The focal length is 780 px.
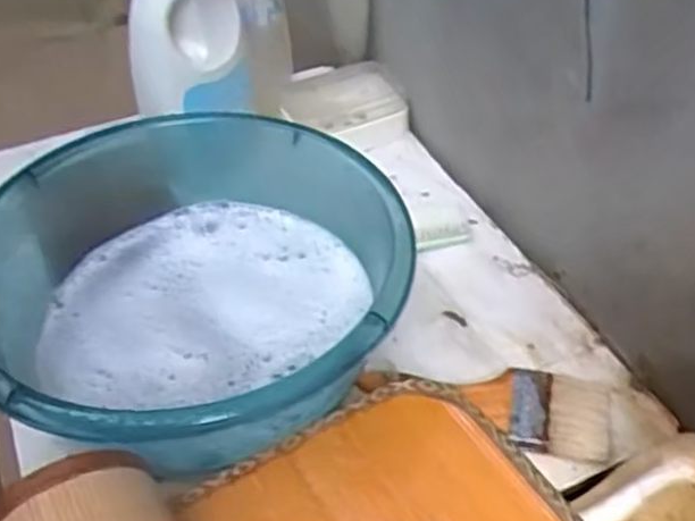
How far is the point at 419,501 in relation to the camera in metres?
0.490

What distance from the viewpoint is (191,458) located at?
512 millimetres

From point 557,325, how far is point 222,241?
0.974 ft

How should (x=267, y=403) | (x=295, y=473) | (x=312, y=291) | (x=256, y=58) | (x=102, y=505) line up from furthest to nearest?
1. (x=256, y=58)
2. (x=312, y=291)
3. (x=295, y=473)
4. (x=267, y=403)
5. (x=102, y=505)

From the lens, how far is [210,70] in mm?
721

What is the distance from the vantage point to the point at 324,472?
0.506 meters

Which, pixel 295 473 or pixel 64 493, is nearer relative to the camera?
pixel 64 493

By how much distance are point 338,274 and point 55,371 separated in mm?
230

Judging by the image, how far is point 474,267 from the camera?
0.706 m

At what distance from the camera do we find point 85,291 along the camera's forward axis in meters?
0.659

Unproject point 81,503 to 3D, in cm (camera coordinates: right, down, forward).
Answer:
(-13.5, 12.3, 40.0)

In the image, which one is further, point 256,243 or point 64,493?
point 256,243

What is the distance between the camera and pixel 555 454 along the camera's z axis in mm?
559

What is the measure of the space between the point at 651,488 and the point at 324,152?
1.156 feet

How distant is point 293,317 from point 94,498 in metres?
0.246

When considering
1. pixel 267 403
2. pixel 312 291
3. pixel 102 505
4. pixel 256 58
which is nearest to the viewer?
pixel 102 505

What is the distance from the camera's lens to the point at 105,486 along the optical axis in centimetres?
41.1

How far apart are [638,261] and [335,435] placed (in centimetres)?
25.6

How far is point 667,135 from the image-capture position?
0.503m

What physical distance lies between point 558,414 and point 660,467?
10.6 centimetres

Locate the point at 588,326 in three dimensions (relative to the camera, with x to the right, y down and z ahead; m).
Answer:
(0.203, 0.056, 0.655)

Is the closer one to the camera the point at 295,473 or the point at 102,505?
the point at 102,505

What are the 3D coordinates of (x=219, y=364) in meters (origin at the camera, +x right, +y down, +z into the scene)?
(-0.096, 0.079, 0.591)
